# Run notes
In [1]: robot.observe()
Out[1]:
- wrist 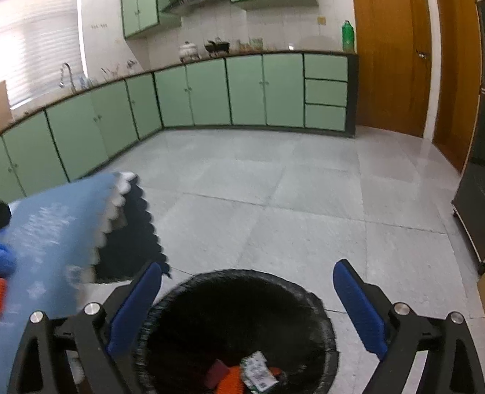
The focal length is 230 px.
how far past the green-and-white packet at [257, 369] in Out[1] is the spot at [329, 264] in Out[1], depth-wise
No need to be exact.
roughly 34 cm
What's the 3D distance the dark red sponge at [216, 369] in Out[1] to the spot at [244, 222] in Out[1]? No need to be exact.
roughly 66 cm
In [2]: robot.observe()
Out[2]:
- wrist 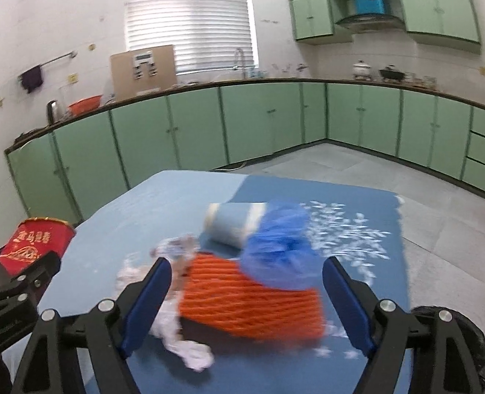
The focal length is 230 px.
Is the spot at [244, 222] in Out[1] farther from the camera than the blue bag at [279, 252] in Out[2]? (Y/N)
Y
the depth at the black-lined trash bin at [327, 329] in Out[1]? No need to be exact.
roughly 30 cm
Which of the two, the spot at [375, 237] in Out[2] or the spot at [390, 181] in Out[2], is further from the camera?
the spot at [390, 181] in Out[2]
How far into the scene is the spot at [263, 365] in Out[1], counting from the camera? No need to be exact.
roughly 42 cm
